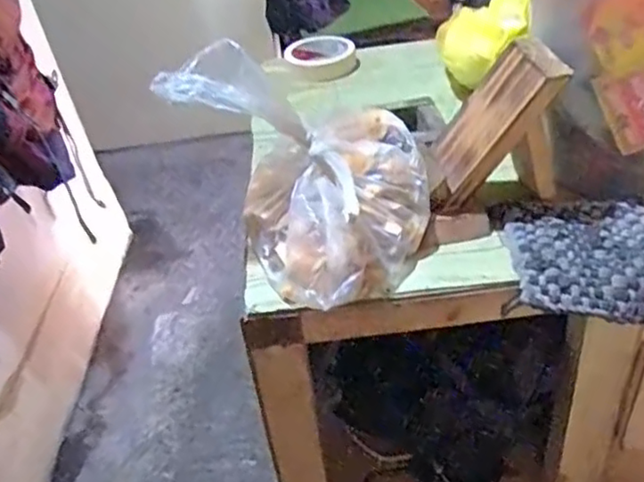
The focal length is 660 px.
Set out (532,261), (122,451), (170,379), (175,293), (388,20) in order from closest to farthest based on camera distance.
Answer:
(532,261)
(122,451)
(170,379)
(175,293)
(388,20)

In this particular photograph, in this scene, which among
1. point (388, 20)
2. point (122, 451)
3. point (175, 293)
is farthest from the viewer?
point (388, 20)

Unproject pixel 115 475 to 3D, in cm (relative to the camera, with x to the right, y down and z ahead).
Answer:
(-50.0, 56.8, 160.7)

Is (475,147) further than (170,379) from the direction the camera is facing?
No

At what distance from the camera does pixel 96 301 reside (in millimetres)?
2075

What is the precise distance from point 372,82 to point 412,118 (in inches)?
7.46

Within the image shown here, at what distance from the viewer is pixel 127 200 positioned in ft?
8.23

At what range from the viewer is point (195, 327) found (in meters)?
2.00

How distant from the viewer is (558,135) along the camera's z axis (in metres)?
0.59

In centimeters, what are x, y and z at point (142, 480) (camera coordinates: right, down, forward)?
(-42.6, 57.1, 157.8)

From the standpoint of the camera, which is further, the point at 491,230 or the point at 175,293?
the point at 175,293

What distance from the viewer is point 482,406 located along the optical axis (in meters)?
0.69

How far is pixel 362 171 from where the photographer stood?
587 millimetres

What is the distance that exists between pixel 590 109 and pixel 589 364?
224mm

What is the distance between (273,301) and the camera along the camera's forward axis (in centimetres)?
53.7

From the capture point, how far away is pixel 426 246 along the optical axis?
22.30 inches

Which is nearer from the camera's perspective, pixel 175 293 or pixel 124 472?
pixel 124 472

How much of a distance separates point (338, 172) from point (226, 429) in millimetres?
1313

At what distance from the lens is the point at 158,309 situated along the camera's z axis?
2.10 meters

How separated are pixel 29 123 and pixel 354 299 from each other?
3.735 ft

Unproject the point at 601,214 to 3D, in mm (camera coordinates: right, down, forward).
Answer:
(244, -23, 567)

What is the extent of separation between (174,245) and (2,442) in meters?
0.88

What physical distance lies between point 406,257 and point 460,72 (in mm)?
290
